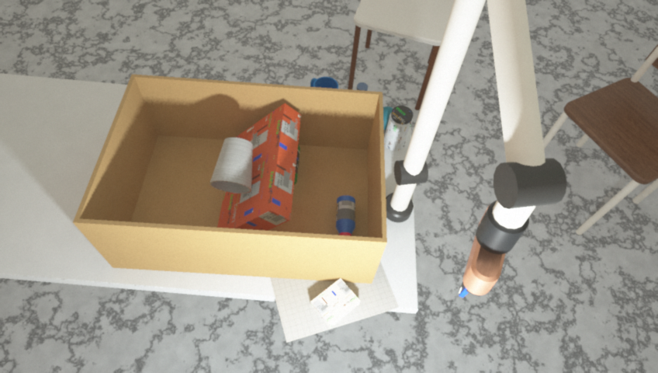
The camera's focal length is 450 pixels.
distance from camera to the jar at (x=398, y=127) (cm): 118.4
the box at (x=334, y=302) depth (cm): 99.9
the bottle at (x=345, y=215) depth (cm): 109.3
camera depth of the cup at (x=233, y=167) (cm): 97.6
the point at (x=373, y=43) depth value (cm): 270.9
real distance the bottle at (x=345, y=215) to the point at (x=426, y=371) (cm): 94.2
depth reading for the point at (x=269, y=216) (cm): 95.4
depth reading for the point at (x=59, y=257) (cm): 104.8
